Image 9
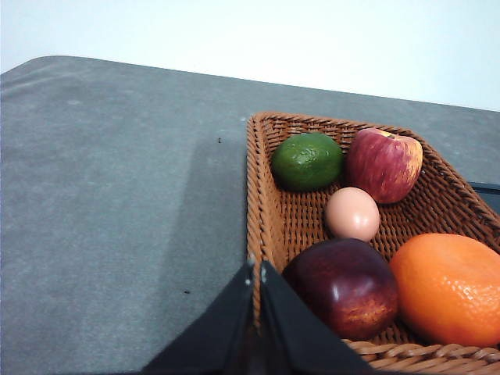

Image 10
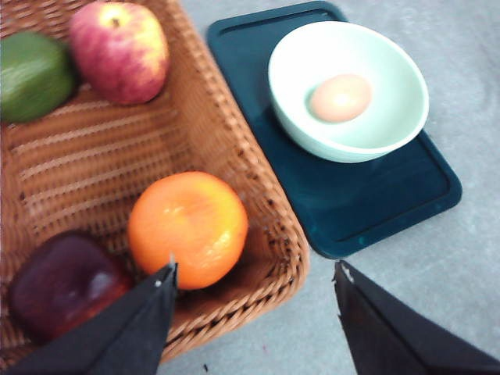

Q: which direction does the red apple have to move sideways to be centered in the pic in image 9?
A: left
